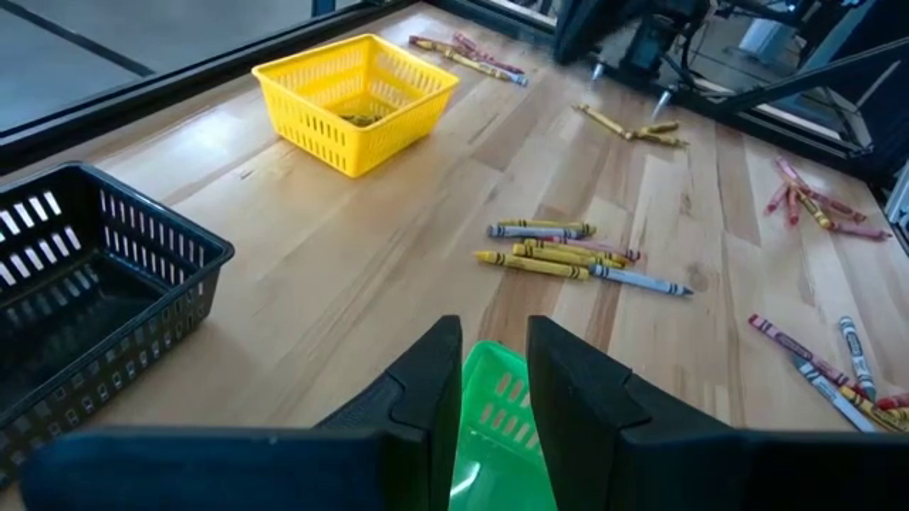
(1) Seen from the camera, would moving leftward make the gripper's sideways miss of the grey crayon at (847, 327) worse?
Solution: yes
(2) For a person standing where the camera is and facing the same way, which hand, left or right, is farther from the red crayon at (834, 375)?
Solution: left
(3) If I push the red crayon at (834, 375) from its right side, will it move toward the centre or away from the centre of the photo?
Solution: toward the centre
